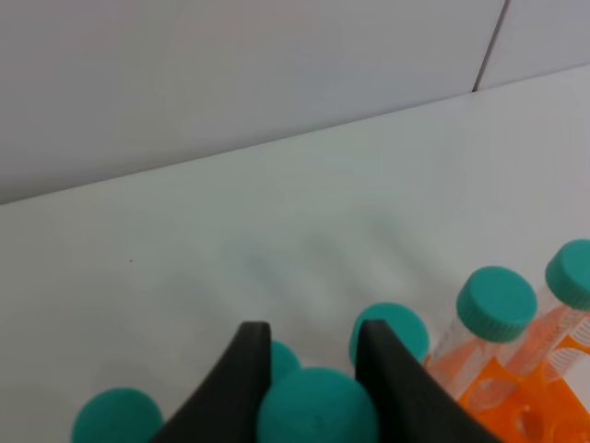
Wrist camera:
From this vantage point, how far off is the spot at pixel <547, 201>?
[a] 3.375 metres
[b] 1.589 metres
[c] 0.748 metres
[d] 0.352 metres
[d] 0.352 metres
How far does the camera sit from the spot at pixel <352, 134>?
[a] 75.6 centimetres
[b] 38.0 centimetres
[b] 38.0 centimetres
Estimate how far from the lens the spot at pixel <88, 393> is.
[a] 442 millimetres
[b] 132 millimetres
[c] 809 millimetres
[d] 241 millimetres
[d] 241 millimetres
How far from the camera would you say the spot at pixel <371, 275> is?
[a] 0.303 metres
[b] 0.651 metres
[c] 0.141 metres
[a] 0.303 metres
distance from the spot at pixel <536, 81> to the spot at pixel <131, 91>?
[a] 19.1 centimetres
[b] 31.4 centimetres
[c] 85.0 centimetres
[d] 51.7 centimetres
[b] 31.4 centimetres
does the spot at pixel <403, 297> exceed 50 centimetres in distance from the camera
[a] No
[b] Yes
[a] No
